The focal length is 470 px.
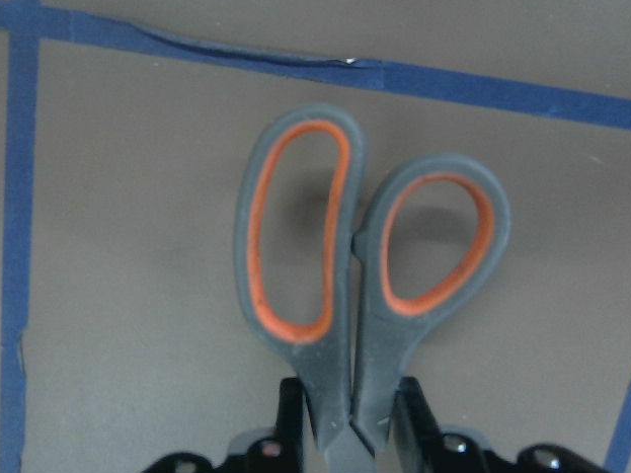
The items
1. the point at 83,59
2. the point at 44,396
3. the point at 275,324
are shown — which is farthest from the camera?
the point at 44,396

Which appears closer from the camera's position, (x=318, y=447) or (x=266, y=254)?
(x=318, y=447)

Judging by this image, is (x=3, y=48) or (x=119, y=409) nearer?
(x=3, y=48)

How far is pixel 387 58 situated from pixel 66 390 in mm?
169

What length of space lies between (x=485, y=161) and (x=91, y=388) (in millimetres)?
168

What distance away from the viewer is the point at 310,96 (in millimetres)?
158

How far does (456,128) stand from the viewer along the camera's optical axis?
0.16 m

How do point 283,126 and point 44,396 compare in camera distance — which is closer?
point 283,126

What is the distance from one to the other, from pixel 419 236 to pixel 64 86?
0.13m

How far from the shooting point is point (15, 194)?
0.16 meters

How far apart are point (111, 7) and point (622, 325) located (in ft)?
0.70

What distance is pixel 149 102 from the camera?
15.7cm

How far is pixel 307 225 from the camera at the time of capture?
0.547ft

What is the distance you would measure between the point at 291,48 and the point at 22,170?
101 mm

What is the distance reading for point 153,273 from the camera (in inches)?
6.67

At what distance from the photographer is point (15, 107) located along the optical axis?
157 mm

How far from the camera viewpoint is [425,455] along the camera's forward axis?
115 millimetres

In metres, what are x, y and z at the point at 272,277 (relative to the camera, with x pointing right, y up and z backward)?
(-0.015, -0.015, -0.170)

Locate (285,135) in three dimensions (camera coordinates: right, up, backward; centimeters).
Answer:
(-0.9, 3.0, -13.7)

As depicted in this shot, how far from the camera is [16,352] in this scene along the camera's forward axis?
0.17 metres

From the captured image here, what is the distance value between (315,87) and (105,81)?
70mm

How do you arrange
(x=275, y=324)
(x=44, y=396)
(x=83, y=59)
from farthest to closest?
(x=44, y=396) → (x=83, y=59) → (x=275, y=324)

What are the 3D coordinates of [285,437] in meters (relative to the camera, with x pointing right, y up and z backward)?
(-0.008, -0.051, -0.119)
